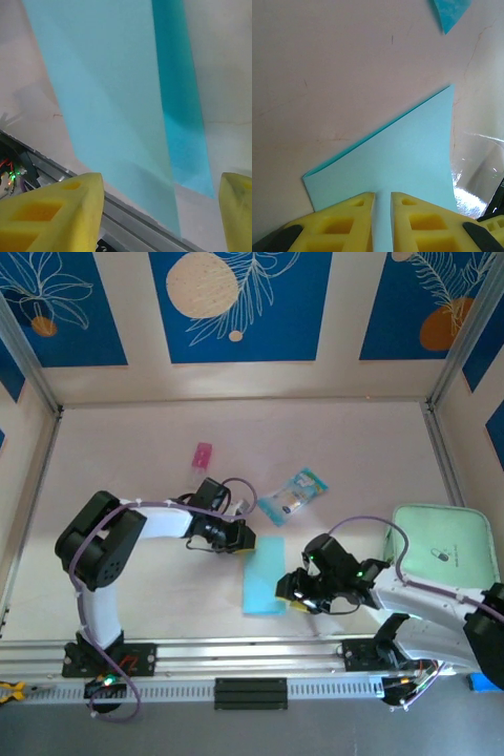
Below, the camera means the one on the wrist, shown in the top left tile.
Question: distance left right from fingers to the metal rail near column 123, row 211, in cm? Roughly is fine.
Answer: About 3 cm left.

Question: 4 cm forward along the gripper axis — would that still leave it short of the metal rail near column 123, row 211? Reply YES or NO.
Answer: YES

